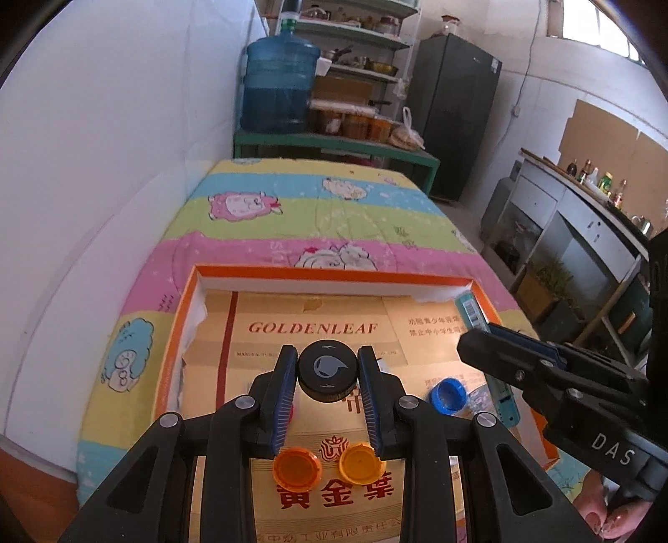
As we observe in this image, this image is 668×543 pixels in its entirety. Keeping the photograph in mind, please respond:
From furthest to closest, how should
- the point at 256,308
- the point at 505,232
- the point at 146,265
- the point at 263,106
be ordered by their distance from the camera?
1. the point at 505,232
2. the point at 263,106
3. the point at 146,265
4. the point at 256,308

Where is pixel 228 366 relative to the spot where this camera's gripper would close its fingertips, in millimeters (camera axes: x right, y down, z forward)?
(-75, 25, 45)

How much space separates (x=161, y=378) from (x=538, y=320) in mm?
1462

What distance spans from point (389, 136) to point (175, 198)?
0.894 metres

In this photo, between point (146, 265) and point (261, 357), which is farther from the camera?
point (146, 265)

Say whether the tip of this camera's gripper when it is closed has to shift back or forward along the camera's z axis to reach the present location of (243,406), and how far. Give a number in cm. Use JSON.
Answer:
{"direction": "back", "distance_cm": 5.4}

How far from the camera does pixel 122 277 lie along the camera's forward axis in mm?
206

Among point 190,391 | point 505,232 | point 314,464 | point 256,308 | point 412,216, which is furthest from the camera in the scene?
point 505,232

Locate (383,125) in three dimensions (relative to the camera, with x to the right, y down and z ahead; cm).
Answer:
(22.3, -64.9, 88.0)

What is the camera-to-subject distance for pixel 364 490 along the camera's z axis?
0.129 m

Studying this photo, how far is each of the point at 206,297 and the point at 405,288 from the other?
0.201 metres

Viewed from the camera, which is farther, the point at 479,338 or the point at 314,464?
the point at 314,464

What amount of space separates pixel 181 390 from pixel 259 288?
0.392 feet

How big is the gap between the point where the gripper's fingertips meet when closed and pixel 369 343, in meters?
0.097

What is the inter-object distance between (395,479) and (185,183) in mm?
494

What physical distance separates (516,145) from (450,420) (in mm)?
2308

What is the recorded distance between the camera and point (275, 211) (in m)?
0.372

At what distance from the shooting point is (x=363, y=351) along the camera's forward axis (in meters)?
0.116

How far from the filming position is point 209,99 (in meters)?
0.408

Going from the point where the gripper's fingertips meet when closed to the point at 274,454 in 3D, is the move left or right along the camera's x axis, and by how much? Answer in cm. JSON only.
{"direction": "left", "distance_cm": 1.7}

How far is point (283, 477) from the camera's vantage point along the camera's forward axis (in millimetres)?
125

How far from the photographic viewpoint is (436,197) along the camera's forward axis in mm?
2022

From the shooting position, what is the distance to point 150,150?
0.229 m

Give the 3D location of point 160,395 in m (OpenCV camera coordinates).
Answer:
(-0.107, 0.069, 0.127)

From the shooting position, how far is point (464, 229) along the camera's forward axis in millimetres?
1712

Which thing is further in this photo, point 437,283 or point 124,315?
point 437,283

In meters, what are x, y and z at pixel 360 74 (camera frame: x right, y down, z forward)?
(0.243, -1.616, 1.462)
